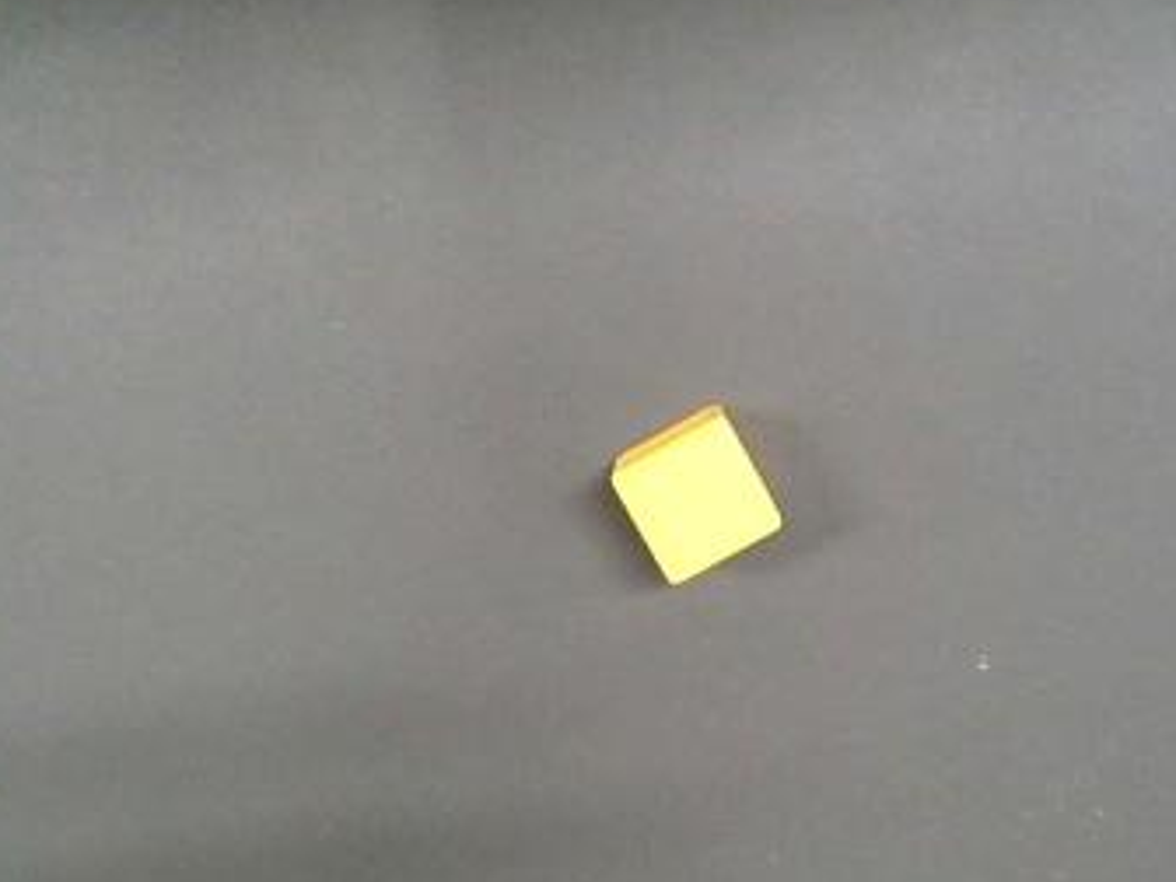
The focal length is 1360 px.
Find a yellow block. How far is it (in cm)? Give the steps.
Position in the image: (691, 488)
Edge pixels: (662, 436), (728, 555)
Size in pixels = sqrt((728 - 662)**2 + (555 - 436)**2) = 136 px
Real size ~ 5.3 cm
Depth = focal length * real size / size in pixels = 1360 * 5.3 / 136 = 53.0 cm
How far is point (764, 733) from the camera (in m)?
0.594
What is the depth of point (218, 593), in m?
0.586
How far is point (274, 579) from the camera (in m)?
0.585
